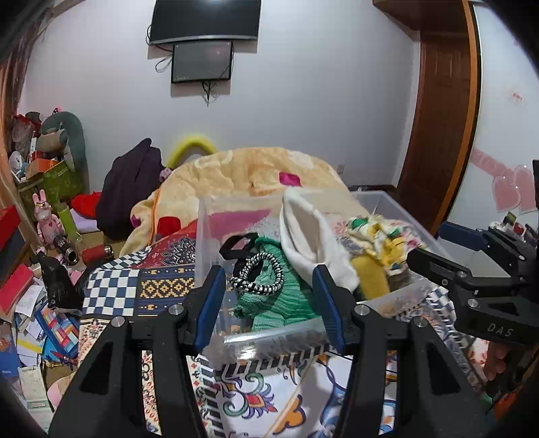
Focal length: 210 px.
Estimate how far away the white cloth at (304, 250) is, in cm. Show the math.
True span ≈ 4.3 cm
Edge pixels: (288, 261), (333, 232)
Span in pixels = √((333 - 288)² + (261 - 232)²) = 54 px
Depth = focal length × true span / span in pixels = 210 × 4.3 / 54 = 16.7 cm
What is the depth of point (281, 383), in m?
0.135
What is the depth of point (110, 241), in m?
0.632
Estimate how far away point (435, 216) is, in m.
1.561
